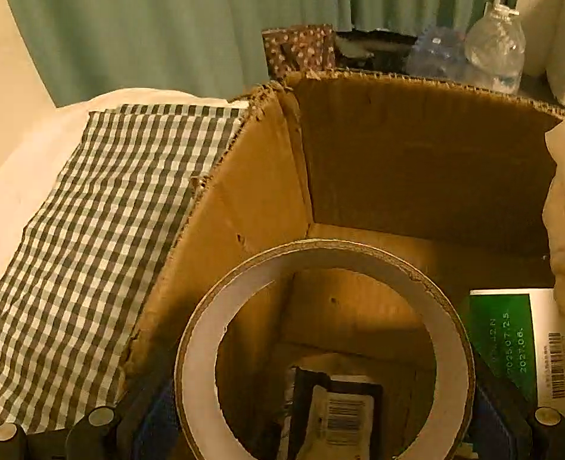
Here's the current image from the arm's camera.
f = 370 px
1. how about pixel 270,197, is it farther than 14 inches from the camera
No
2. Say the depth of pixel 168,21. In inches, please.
28.0
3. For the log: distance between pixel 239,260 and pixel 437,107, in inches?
5.2
